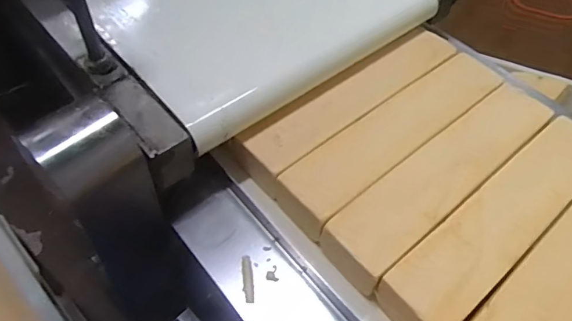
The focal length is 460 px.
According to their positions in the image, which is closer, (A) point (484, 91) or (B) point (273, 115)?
(B) point (273, 115)

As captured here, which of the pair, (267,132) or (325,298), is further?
(267,132)

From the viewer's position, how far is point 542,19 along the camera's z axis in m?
2.344

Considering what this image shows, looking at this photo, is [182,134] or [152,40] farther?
[152,40]

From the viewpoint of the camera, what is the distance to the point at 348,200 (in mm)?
495

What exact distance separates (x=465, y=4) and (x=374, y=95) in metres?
2.233

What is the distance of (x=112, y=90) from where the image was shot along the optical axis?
498 mm

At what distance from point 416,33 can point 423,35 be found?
0.010m

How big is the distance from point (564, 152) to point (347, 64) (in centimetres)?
28.4

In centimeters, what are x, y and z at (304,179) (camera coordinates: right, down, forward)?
(2.0, 2.1, 50.3)

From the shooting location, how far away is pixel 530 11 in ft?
7.835

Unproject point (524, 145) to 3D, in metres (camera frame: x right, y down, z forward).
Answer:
(0.291, -0.019, 0.556)

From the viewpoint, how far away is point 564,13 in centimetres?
242.8

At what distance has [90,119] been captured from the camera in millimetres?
417

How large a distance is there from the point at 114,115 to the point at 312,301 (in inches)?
10.66

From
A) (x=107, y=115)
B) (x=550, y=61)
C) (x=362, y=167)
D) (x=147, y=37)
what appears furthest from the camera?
(x=550, y=61)

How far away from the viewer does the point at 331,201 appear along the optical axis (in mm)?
491

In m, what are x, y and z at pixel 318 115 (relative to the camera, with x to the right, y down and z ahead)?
(0.040, -0.056, 0.563)

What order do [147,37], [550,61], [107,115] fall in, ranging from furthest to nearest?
1. [550,61]
2. [147,37]
3. [107,115]

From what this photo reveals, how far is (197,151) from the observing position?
0.493 m

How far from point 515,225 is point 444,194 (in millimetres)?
77

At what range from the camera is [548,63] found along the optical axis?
2359 mm

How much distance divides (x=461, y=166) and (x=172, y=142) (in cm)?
32.8
